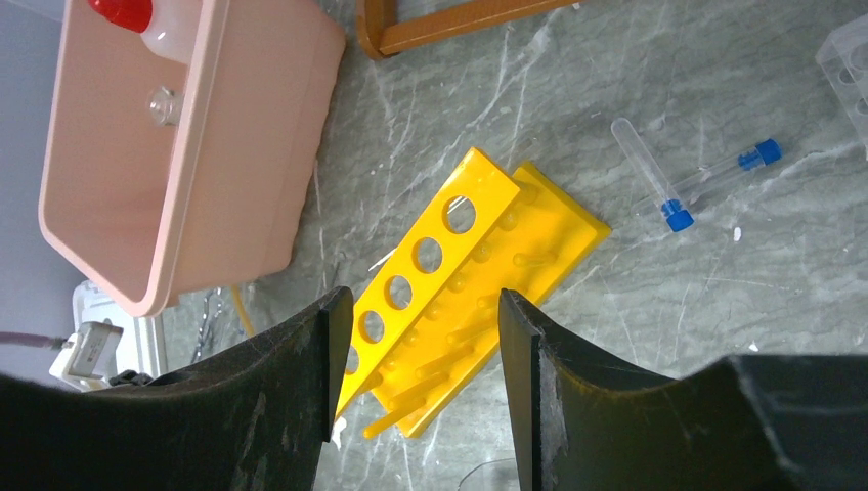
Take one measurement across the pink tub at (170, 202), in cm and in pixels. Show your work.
Real span ≈ 23.2 cm
Edge pixels: (49, 134), (311, 169)
Span in pixels = √((311 − 49)² + (169 − 134)²) = 264 px
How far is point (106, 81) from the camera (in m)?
0.41
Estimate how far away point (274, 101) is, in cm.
35.2
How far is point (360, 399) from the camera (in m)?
0.41
